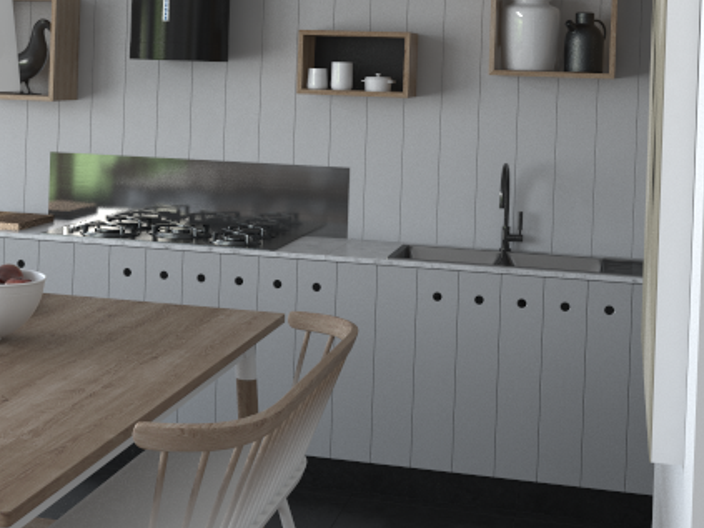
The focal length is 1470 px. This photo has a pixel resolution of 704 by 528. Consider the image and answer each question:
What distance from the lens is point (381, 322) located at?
569cm

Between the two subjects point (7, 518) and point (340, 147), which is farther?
point (340, 147)

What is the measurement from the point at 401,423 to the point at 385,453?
133mm

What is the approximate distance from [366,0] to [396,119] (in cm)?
51

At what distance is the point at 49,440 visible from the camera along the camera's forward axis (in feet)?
9.27

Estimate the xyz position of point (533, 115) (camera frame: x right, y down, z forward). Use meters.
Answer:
(0.73, -0.60, 6.06)

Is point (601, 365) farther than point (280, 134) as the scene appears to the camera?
No

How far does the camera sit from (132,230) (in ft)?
19.8

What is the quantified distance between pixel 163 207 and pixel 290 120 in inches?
26.7

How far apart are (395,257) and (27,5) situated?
205 cm

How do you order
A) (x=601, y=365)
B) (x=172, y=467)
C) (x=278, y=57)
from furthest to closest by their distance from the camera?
(x=278, y=57), (x=601, y=365), (x=172, y=467)

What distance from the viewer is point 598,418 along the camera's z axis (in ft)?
18.4

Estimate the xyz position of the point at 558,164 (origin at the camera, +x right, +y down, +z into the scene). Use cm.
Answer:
(82, -41, 607)

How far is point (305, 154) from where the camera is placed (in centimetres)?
624

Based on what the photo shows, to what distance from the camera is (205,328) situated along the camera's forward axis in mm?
4059

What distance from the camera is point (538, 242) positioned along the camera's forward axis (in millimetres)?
6123

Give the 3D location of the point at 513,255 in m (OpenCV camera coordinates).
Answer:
(0.63, -0.04, 6.04)

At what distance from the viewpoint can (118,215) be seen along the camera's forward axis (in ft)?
20.8

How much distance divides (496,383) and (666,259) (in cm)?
296

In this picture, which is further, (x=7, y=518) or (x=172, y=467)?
(x=172, y=467)

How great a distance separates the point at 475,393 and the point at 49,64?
2350 mm

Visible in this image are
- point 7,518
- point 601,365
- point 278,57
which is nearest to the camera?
point 7,518

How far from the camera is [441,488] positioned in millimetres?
5741
